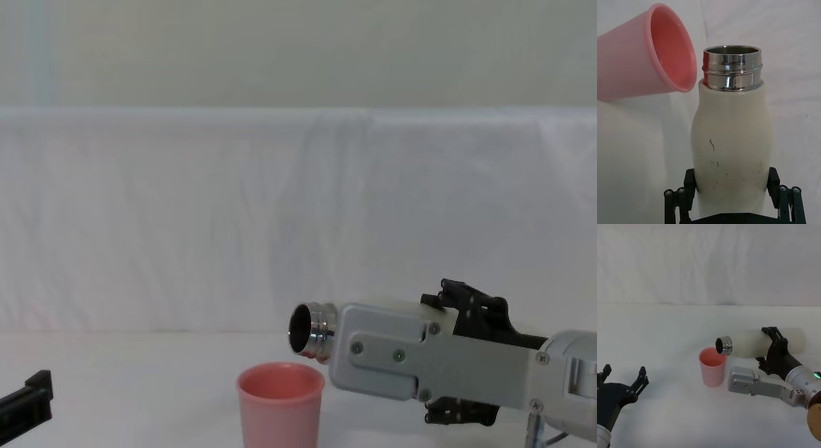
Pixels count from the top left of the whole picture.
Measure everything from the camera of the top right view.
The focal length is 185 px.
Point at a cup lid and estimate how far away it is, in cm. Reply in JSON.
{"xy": [634, 61], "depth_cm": 12.1}
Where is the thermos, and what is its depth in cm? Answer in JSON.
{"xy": [732, 150], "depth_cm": 12.2}
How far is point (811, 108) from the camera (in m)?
0.41
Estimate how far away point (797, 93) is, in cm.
41.9
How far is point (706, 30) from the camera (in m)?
0.48
